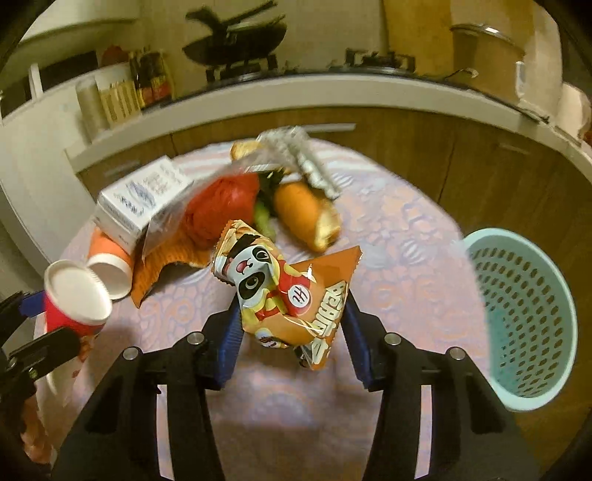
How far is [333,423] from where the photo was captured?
10.4cm

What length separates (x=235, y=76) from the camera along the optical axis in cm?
50.7

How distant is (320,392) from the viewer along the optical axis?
0.120 meters

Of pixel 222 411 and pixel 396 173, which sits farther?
pixel 396 173

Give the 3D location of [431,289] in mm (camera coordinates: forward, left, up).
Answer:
(157, -109, -38)

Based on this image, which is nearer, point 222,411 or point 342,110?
point 222,411

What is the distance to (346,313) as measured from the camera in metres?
0.100

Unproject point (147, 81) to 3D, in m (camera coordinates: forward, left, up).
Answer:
(0.567, 0.565, 0.610)

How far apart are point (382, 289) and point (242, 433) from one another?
0.144m

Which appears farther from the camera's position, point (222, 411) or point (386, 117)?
point (386, 117)

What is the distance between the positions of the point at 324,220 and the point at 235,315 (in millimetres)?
111

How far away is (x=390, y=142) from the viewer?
1.282 ft

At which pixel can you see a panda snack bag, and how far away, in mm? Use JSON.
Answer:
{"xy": [285, 296], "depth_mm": 100}

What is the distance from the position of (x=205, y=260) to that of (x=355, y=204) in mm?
160

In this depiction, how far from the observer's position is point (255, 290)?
0.103 m

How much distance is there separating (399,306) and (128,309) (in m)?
0.240

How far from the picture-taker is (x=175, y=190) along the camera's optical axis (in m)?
0.226

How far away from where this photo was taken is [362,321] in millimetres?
90
